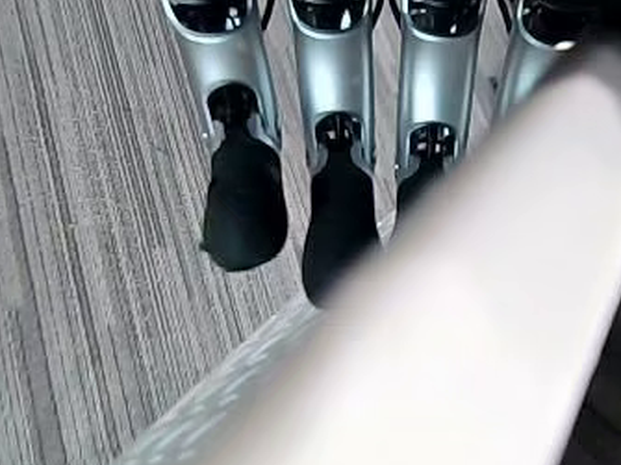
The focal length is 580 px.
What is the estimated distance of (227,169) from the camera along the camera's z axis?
0.366ft

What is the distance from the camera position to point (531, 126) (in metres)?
0.062

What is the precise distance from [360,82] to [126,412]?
0.731 metres

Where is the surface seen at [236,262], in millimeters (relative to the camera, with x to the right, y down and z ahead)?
(-13, 5, 105)

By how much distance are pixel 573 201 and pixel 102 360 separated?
0.792 m

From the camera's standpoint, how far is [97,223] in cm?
87.0

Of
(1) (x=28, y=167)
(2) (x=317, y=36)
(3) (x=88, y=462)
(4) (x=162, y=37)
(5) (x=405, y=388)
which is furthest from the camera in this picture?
(4) (x=162, y=37)

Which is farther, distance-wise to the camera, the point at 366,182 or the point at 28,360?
the point at 28,360

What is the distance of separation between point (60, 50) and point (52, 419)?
1.893ft

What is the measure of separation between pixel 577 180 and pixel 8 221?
0.838m

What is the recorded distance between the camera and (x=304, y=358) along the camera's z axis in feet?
0.177

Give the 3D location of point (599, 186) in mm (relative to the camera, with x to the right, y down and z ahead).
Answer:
(31, -5, 59)

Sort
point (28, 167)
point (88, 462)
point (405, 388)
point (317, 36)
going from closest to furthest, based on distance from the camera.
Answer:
1. point (405, 388)
2. point (317, 36)
3. point (88, 462)
4. point (28, 167)

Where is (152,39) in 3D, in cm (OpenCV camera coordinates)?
(-29.3, -36.8, 116.3)

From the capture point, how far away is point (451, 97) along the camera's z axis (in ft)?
0.381

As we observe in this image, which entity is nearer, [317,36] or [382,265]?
[382,265]

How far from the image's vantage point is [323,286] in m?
0.104

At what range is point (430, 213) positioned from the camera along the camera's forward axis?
5.9cm

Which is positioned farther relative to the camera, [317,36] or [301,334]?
[317,36]

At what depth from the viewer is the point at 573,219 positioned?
0.057 meters

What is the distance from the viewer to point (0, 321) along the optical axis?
28.84 inches

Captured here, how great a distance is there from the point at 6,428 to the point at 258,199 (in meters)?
0.685
